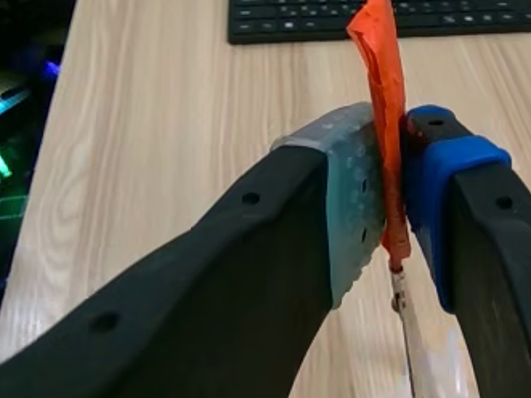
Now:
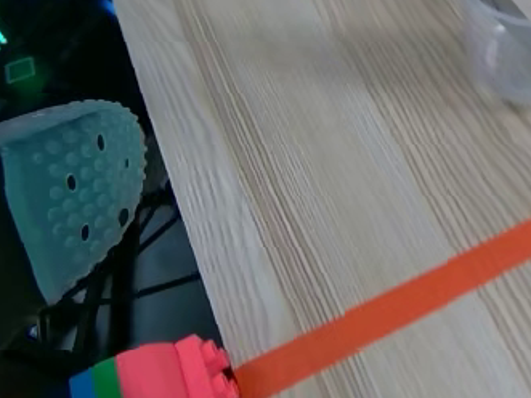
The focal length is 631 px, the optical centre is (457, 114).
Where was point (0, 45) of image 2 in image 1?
[2, 178]
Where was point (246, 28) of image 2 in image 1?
hidden
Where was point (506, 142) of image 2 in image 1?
out of view
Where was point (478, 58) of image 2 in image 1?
out of view
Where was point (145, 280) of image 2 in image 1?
out of view
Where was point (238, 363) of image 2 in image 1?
out of view
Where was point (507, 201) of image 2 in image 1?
out of view
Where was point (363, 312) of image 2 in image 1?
out of view
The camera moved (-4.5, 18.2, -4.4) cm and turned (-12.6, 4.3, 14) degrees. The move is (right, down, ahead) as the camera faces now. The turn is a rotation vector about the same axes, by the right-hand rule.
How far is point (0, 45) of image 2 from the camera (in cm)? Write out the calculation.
Same point in image 1: (2, 178)
Lens distortion: too large to triangulate
Depth ≈ 99.4 cm
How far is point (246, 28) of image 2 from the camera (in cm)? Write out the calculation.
Same point in image 1: hidden, so can't triangulate
Depth ≈ 41.8 cm
